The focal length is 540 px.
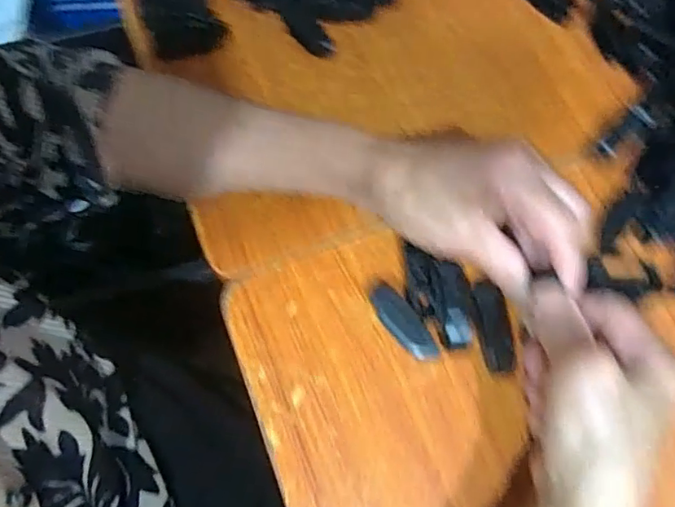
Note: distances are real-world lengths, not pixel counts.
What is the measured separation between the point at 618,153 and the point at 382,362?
221mm

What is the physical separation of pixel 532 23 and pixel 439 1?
2.93 inches

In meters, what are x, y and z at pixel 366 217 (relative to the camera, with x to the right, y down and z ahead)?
(0.020, -0.024, 0.357)

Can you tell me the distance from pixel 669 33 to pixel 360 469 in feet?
1.187

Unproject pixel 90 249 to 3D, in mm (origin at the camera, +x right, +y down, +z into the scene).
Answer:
(-414, -7, 906)

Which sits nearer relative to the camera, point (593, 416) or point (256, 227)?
point (593, 416)

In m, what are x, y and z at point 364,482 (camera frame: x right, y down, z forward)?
(0.015, 0.129, 0.302)

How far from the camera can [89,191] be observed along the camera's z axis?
1.107ft

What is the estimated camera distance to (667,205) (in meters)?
0.342

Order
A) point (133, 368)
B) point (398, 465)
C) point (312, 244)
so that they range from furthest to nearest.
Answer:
1. point (133, 368)
2. point (312, 244)
3. point (398, 465)

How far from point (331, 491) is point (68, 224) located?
2.471 feet

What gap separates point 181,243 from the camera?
91.7 centimetres

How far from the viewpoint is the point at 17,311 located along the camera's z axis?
0.273 metres

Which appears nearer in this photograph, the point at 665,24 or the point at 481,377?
the point at 481,377

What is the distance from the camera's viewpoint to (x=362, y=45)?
16.11 inches

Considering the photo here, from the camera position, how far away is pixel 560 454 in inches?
9.36

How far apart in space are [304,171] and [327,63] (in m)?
0.125

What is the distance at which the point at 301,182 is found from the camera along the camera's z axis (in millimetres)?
324

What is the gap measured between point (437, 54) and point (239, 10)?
15.5 cm

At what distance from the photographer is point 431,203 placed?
0.295 m

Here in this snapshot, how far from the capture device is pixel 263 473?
370mm

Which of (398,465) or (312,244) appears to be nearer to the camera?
(398,465)

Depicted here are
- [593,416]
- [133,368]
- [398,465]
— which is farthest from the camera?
[133,368]
